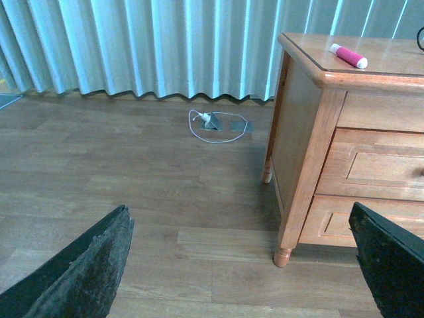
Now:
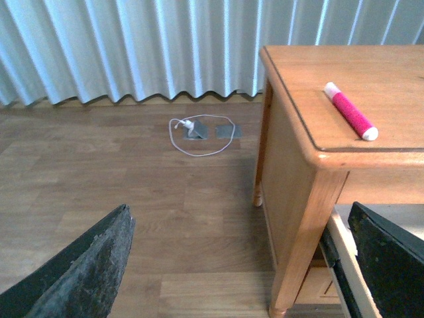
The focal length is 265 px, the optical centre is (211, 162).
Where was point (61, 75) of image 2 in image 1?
[93, 67]
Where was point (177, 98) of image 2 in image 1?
[195, 98]
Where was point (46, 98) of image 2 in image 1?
[76, 89]
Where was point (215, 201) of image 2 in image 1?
[228, 177]
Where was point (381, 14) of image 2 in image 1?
[384, 32]
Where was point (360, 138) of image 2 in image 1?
[355, 67]
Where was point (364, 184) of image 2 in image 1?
[357, 106]
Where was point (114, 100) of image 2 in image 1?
[138, 95]
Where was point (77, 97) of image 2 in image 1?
[104, 90]
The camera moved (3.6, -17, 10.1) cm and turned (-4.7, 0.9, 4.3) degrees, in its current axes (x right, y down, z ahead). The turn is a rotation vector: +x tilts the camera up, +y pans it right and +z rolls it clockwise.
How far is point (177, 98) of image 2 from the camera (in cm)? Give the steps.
Same point in image 1: (195, 98)
Lens distortion: small
With the camera's turn undone = (195, 98) rotated by (4.7, -0.9, -4.3) degrees = (185, 76)
Parallax in y = 76 - 98 = -22 px
Pixels from centre = 76 - 162 = -86 px
Depth = (focal length * move down - pixels from centre * move ahead) / parallax = (265 * (-17) - (-86) * 10.1) / (-22) = (-4505 - (-868.6)) / (-22) = -3636.4 / (-22) = 165.3 cm
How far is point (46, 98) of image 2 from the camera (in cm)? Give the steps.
Same point in image 1: (76, 89)
Lens distortion: small
With the camera's turn undone = (76, 89) rotated by (4.7, -0.9, -4.3) degrees = (61, 75)
Parallax in y = 75 - 98 = -23 px
Pixels from centre = 75 - 162 = -87 px
Depth = (focal length * move down - pixels from centre * move ahead) / parallax = (265 * (-17) - (-87) * 10.1) / (-23) = (-4505 - (-878.7)) / (-23) = -3626.3 / (-23) = 157.7 cm
